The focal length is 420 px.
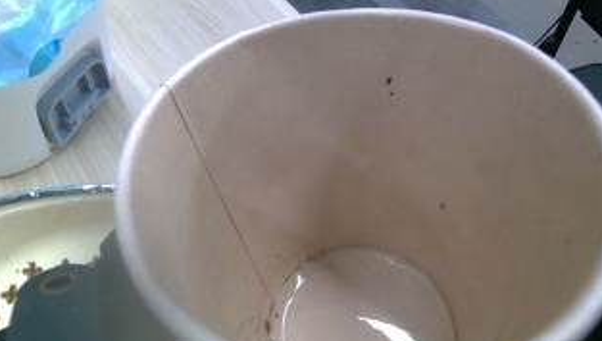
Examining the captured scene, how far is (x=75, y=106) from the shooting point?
319 mm

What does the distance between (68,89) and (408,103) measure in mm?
265

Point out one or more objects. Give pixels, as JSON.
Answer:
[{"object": "paper cup", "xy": [379, 197]}]

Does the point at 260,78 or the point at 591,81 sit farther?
the point at 591,81

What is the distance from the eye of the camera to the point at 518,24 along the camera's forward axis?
4.569 ft

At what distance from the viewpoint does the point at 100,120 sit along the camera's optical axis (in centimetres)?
35.1

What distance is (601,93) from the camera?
937 mm

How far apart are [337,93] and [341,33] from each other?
18mm

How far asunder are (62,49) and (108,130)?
0.087 m

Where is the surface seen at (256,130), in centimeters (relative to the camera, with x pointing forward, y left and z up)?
(12.5, 1.3, 1.2)

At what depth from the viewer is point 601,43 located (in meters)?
1.195

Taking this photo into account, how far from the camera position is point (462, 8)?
5.972 feet

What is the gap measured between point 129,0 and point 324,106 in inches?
15.62

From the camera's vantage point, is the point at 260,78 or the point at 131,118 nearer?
the point at 260,78

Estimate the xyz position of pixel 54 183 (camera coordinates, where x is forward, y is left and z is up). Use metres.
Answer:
(0.312, 0.183, -0.010)

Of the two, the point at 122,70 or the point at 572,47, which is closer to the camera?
the point at 122,70

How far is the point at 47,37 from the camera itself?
191mm

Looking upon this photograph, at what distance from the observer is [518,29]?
1401 mm
